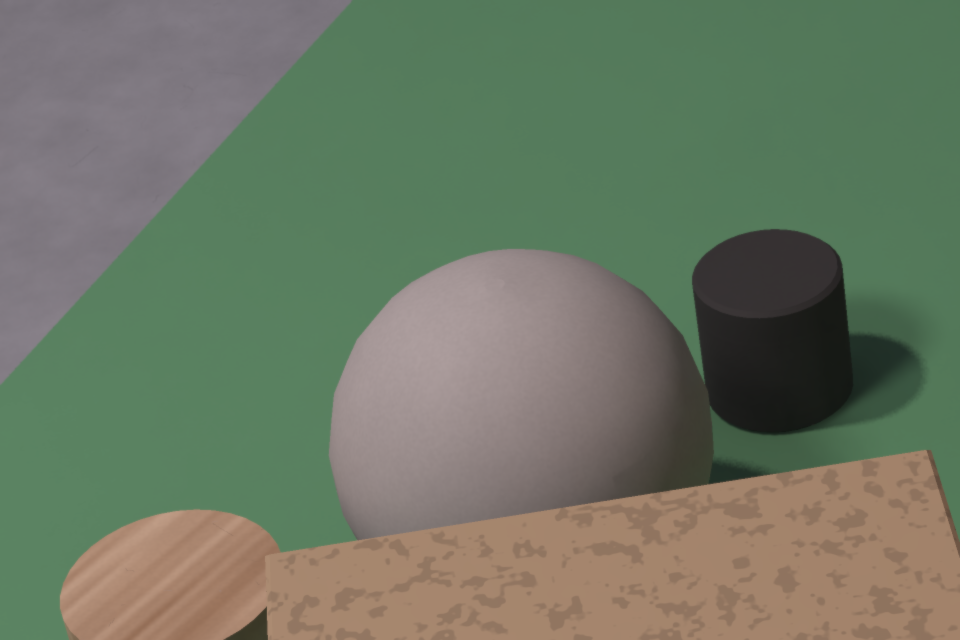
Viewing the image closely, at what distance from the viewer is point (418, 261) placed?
2.222 feet

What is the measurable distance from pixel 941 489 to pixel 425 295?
0.121 meters

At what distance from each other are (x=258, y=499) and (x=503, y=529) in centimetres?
15.7

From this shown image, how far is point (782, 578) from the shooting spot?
45.2 cm

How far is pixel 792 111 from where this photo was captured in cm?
70.3

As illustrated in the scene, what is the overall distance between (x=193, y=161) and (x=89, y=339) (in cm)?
149.6

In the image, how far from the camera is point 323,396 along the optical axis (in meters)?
0.644

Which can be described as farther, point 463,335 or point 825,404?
point 825,404

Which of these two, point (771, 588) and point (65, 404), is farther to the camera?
point (65, 404)

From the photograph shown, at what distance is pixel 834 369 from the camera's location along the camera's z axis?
61.0cm

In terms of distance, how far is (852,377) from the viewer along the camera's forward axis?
0.620 metres

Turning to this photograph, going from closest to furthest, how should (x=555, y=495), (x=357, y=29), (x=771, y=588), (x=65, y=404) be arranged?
(x=771, y=588) → (x=555, y=495) → (x=65, y=404) → (x=357, y=29)

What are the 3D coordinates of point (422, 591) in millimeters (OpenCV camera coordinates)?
(-8, 38, 461)

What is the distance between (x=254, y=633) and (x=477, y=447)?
49 mm

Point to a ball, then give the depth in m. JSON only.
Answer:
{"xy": [514, 397], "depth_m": 0.536}

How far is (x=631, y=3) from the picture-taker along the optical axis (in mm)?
750

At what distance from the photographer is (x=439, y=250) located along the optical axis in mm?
679

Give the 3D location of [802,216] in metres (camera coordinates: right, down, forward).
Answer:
(0.066, -0.021, 0.671)
